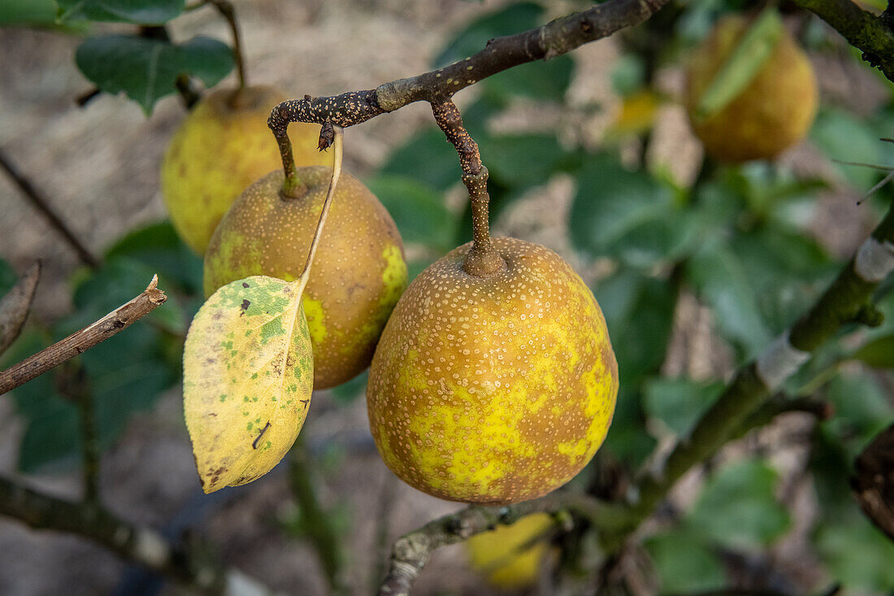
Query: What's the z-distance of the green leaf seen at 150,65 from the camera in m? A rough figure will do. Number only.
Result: 0.36
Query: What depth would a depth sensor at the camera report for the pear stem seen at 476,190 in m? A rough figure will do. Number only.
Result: 0.26
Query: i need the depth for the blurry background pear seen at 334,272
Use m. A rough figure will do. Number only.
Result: 0.29
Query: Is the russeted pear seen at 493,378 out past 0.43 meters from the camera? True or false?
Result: false
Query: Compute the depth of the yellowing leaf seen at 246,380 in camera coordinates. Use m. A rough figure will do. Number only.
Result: 0.24
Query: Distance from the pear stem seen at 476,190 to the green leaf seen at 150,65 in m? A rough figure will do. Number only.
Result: 0.18
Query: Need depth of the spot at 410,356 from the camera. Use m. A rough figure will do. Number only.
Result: 0.27
